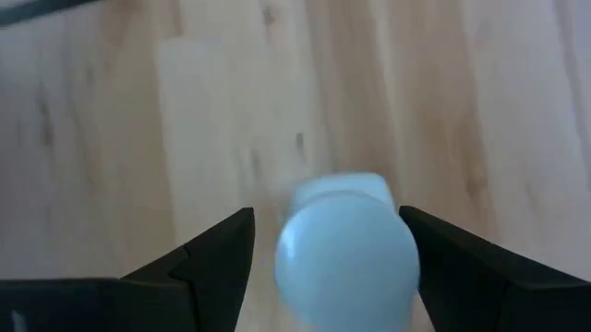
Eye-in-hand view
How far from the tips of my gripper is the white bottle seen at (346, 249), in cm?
3.2

